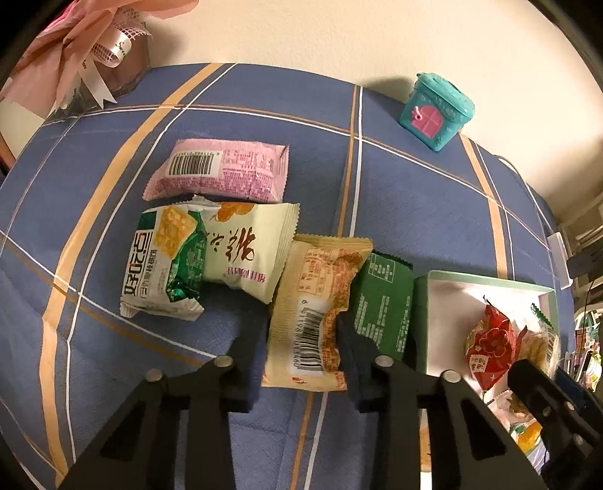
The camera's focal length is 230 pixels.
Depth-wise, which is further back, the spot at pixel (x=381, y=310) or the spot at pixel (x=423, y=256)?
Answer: the spot at pixel (x=423, y=256)
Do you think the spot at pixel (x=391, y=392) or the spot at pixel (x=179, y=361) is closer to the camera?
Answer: the spot at pixel (x=391, y=392)
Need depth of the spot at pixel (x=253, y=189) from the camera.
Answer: around 15.1cm
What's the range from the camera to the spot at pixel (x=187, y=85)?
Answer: around 22.4cm
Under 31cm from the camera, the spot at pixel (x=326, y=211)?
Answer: yes
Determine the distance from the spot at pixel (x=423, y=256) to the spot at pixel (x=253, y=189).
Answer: around 14.7cm
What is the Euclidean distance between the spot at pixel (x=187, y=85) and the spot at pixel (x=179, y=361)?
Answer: around 33.0cm
